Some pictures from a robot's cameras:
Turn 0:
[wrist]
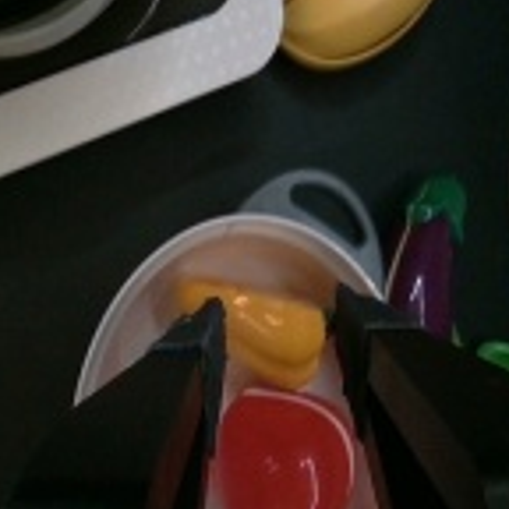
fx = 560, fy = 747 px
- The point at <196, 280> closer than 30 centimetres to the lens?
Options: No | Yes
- Yes
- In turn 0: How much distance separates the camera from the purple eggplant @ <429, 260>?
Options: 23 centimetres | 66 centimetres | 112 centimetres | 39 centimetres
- 23 centimetres
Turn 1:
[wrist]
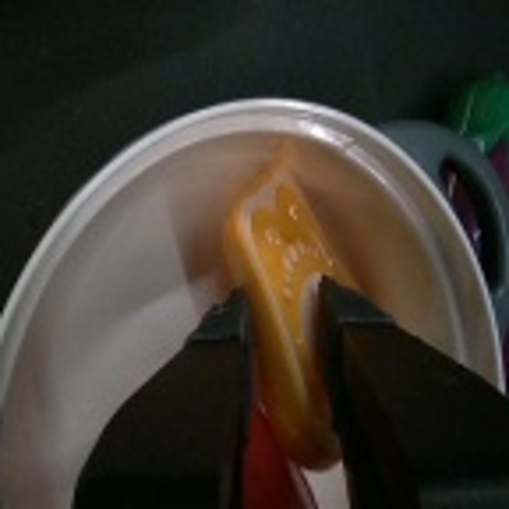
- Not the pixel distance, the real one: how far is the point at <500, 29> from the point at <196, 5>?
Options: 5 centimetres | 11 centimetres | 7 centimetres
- 11 centimetres
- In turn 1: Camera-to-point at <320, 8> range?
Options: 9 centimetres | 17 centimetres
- 17 centimetres
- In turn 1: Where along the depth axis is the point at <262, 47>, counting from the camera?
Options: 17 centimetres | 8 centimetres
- 17 centimetres
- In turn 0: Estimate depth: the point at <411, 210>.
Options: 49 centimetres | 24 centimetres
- 24 centimetres
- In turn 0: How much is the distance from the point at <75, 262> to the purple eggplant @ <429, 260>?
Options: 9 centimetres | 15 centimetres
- 15 centimetres
